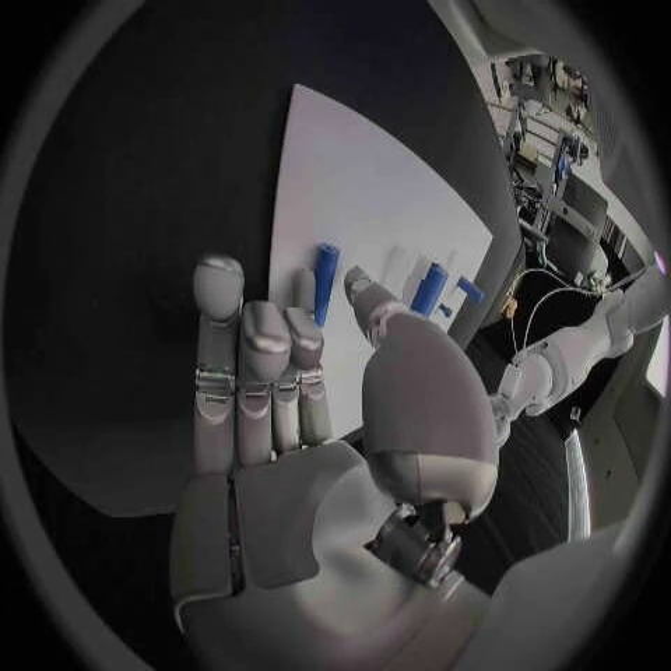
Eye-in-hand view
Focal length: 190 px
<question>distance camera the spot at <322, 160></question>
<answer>approximately 9.6 cm</answer>
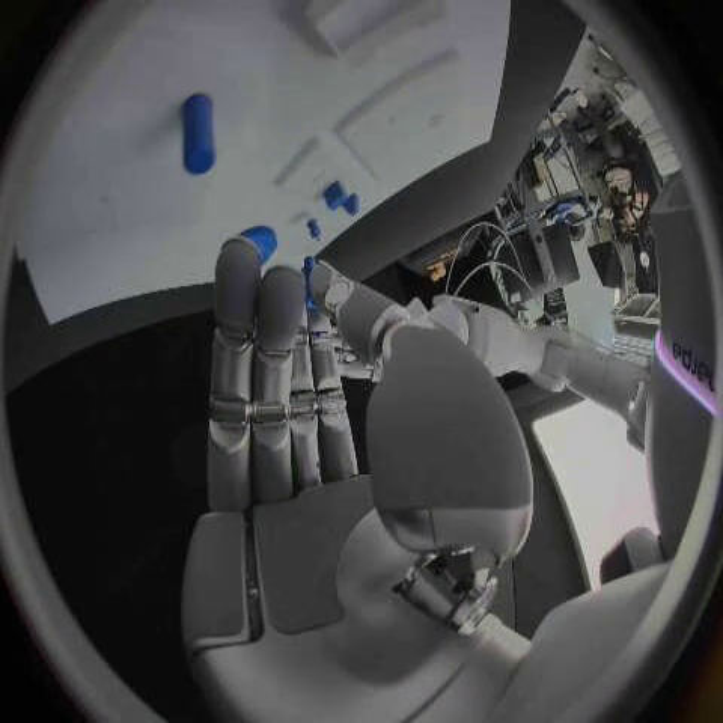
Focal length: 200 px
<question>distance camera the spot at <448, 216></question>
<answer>approximately 44.0 cm</answer>
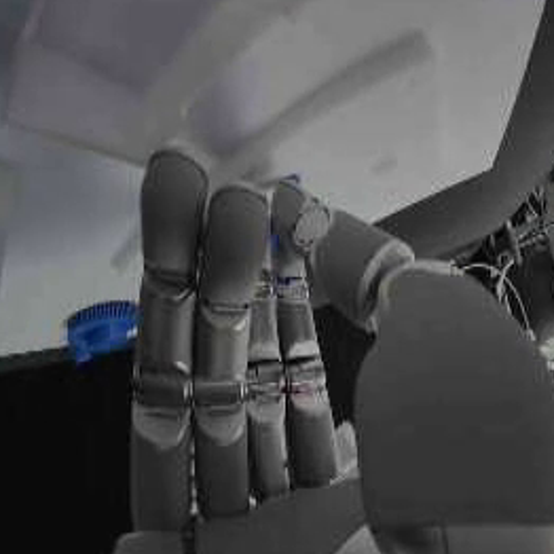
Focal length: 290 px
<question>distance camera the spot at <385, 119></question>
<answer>approximately 11.1 cm</answer>
